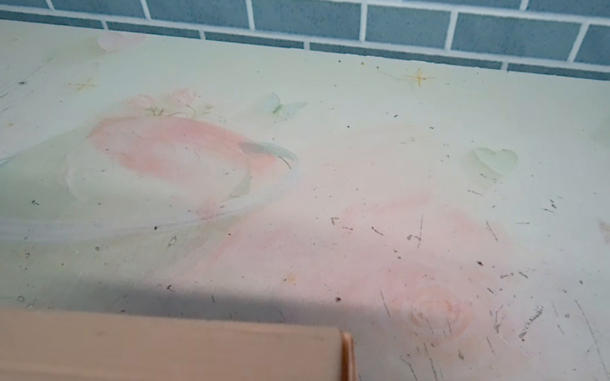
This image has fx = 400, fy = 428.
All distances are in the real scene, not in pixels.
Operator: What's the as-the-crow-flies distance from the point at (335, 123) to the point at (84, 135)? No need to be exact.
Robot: 219 mm
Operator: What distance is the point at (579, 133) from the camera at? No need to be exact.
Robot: 354 mm
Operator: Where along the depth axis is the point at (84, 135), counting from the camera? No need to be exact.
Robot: 372 mm
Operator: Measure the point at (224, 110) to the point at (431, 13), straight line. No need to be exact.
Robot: 238 mm
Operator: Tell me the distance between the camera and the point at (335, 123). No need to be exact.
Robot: 375 mm
